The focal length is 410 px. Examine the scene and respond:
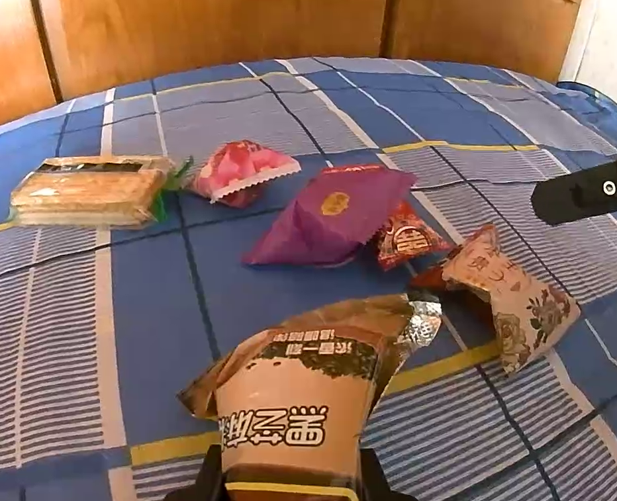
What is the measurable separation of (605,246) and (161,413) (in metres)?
0.276

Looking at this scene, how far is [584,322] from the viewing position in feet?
0.547

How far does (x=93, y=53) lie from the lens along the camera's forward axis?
353mm

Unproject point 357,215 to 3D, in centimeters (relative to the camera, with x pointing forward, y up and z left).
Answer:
(15.3, 1.4, -1.8)

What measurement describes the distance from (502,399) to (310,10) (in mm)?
444

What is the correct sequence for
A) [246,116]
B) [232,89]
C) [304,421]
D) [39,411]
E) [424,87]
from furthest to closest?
1. [424,87]
2. [232,89]
3. [246,116]
4. [39,411]
5. [304,421]

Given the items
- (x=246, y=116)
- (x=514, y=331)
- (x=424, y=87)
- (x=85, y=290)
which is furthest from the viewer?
(x=424, y=87)

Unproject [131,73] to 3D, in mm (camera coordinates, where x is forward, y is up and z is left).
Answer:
(386, 204, 183)

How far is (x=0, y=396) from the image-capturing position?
115 millimetres

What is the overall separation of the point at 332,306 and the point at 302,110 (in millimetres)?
222

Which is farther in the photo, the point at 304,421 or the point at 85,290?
the point at 85,290

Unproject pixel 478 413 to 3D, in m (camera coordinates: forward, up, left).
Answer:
(0.127, -0.055, -0.061)

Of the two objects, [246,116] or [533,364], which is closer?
[533,364]

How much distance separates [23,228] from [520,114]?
17.34 inches

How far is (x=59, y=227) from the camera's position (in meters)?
0.190

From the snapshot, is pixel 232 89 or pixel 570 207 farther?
pixel 232 89

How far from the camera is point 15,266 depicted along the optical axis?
0.167m

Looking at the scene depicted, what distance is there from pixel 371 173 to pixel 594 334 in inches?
5.17

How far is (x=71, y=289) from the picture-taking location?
0.159m

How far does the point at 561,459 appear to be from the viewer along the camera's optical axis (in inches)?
4.44

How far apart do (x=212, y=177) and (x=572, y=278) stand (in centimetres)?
19.7

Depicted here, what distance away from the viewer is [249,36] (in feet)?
1.355

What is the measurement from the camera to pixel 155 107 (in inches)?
11.95
